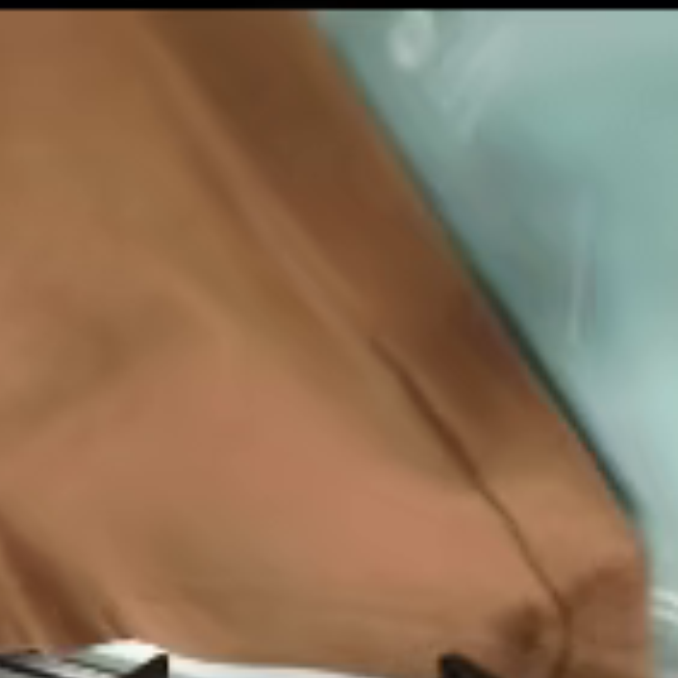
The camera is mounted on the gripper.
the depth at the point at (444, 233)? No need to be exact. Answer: The point at (444, 233) sits about 164 millimetres away.
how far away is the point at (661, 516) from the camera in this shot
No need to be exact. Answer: 186 millimetres or so.
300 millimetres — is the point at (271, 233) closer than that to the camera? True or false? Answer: true
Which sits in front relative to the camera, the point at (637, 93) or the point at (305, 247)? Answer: The point at (637, 93), by the look of it.
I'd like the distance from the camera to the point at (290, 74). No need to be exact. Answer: I'd say 155 millimetres.
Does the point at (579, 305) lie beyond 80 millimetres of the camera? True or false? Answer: true
